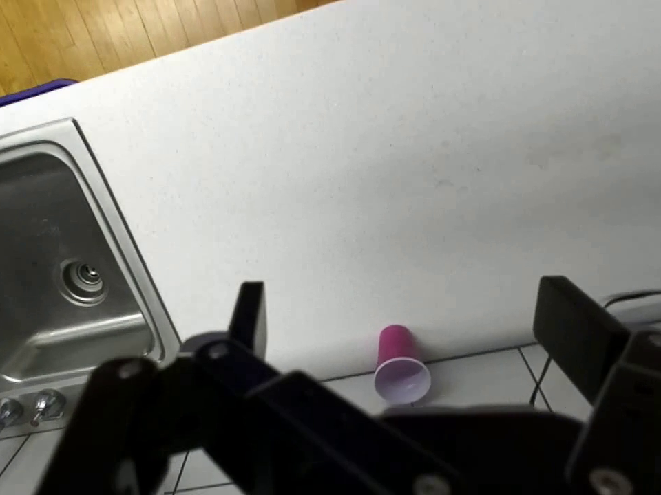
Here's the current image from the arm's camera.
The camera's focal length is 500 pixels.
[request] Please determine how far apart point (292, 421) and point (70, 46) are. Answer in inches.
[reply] 69.8
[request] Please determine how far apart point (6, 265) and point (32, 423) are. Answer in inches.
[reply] 12.9
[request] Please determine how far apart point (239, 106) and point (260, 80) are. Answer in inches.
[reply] 2.0
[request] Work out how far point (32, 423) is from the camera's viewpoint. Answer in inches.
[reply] 39.1
